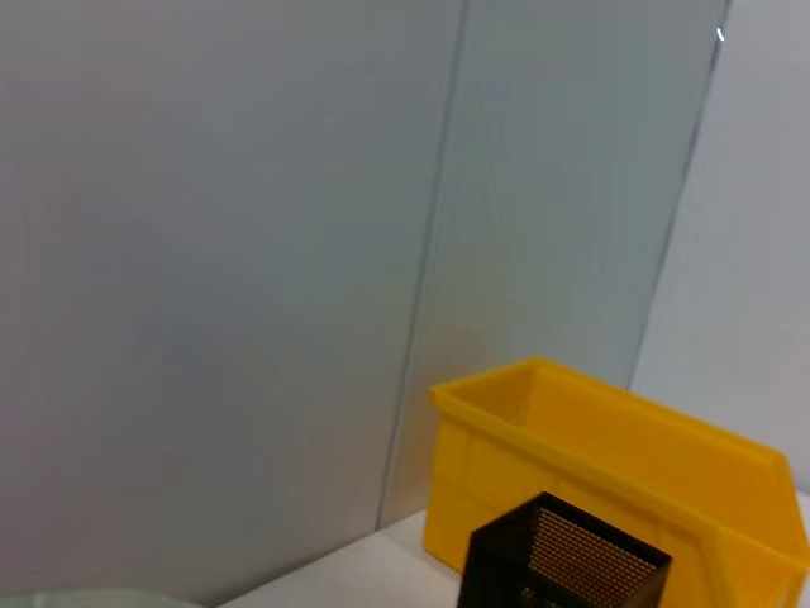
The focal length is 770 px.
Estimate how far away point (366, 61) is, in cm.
41.0
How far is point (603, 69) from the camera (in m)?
0.61
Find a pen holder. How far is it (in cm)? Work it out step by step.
Position in the image: (563, 565)
Edge pixels: (467, 550), (660, 550)
Size in pixels = 660 − 467 = 193 px
Actual size ≈ 9.6 cm
Depth = focal length × actual size / size in pixels = 770 × 9.6 / 193 = 38.3 cm
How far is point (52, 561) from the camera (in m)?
0.36
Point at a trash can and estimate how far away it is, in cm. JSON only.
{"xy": [608, 445], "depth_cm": 55.6}
